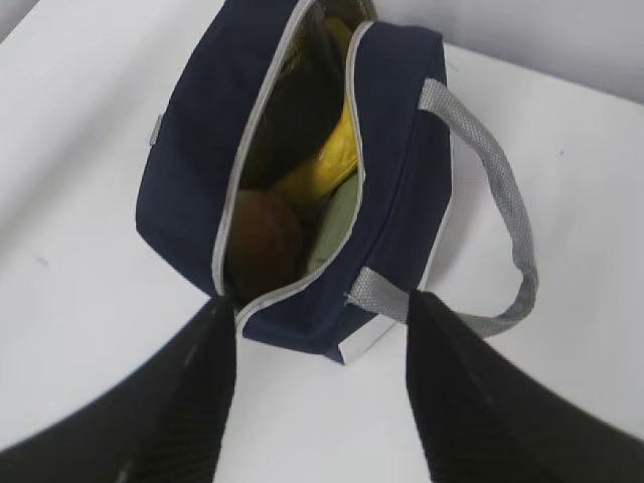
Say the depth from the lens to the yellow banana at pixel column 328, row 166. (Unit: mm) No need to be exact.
Maybe 432 mm.
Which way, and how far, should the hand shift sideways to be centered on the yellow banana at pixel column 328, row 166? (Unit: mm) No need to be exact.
Something like 14 mm right.
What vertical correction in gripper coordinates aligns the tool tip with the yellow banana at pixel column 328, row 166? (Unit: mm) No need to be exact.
Move the gripper 60 mm down.
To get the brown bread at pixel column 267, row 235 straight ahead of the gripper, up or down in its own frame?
The gripper should go down.
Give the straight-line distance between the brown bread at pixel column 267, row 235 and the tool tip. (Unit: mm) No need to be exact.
Roughly 289 mm.
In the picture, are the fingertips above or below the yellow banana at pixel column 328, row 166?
In the picture, the fingertips are below the yellow banana at pixel column 328, row 166.
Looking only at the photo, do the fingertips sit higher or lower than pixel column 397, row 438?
The fingertips are higher in the photo.
